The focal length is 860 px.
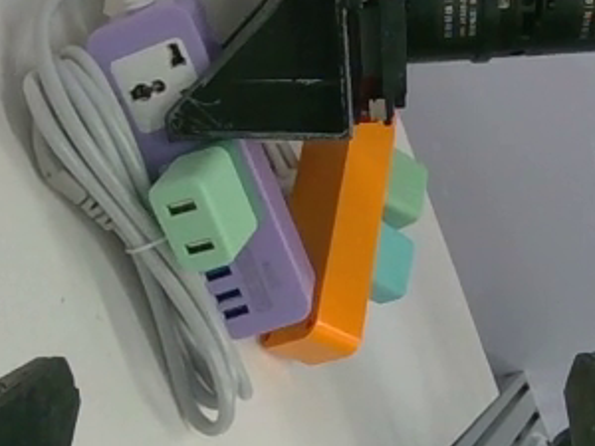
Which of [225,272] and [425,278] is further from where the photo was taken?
[425,278]

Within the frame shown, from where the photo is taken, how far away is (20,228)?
342 mm

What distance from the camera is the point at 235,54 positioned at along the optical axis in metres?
0.348

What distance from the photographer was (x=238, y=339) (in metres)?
0.443

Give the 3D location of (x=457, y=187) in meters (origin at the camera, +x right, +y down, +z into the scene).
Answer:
(0.157, -0.034, 0.842)

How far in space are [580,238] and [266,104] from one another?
522 mm

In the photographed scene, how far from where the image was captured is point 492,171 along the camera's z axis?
2.704 feet

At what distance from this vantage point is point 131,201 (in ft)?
1.165

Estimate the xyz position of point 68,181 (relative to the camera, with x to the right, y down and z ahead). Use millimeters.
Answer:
(-95, -17, 363)

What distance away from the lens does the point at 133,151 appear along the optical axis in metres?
0.361

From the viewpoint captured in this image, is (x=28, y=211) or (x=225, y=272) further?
(x=225, y=272)

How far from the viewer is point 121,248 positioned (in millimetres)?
389

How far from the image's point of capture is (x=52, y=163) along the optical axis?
0.359 meters

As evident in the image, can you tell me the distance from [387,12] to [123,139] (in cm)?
11.9

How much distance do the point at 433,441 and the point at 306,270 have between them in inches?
9.63

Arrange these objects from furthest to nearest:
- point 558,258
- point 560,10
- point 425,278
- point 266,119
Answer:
point 558,258, point 425,278, point 266,119, point 560,10

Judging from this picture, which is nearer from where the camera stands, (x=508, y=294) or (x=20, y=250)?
(x=20, y=250)

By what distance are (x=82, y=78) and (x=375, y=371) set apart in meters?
0.293

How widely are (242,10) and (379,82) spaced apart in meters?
0.095

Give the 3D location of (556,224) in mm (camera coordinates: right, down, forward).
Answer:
(245, 2, 802)

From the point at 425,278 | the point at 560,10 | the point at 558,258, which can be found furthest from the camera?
the point at 558,258

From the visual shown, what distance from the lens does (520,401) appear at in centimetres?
79.4
